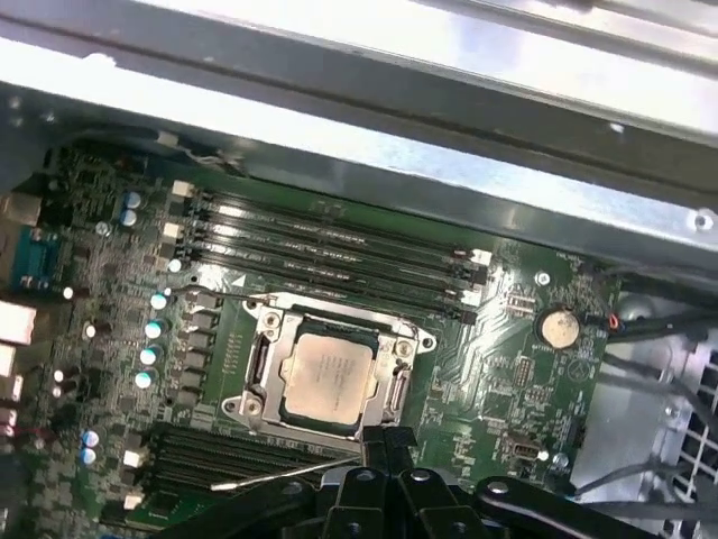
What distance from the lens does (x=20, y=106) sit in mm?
158

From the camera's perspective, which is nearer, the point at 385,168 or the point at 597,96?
the point at 385,168

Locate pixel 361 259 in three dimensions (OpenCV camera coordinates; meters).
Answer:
(0.002, -0.008, 0.234)

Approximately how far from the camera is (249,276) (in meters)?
0.234

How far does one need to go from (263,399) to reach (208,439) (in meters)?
0.037

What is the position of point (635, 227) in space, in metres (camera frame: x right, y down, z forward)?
(0.054, -0.010, 0.086)

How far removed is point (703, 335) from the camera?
0.839 feet

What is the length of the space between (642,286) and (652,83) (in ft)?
0.391

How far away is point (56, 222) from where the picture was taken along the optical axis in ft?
0.716

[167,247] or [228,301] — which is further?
[228,301]

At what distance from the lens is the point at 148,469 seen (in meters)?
0.229

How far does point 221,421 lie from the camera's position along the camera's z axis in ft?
0.783

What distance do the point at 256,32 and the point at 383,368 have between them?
0.596ft

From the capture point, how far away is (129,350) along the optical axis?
0.769 ft

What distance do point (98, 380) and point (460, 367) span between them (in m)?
0.194

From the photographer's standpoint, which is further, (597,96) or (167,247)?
(597,96)

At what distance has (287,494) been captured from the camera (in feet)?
0.336

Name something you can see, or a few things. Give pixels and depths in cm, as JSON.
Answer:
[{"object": "cpu", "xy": [328, 378], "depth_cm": 23.0}]
